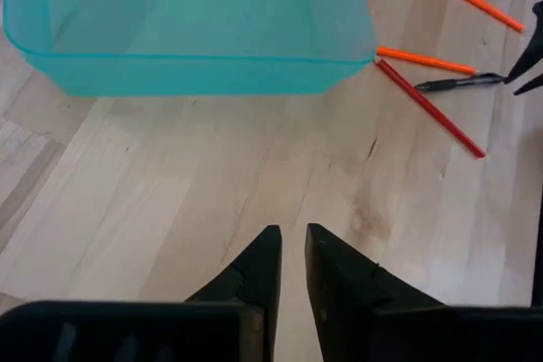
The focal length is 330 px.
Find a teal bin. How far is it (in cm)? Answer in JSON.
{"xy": [125, 46], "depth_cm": 27.4}
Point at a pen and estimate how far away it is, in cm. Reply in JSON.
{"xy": [490, 78], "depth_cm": 39.4}
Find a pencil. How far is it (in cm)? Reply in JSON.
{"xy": [440, 117], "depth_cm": 35.7}
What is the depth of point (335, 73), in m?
0.27
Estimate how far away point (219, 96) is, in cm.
29.0
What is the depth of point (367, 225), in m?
0.31
